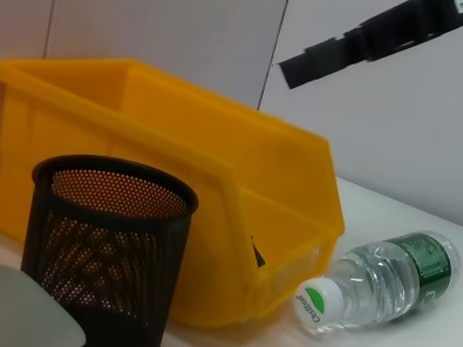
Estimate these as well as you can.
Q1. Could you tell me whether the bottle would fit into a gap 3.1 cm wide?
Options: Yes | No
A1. No

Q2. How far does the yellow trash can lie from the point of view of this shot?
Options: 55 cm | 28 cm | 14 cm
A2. 55 cm

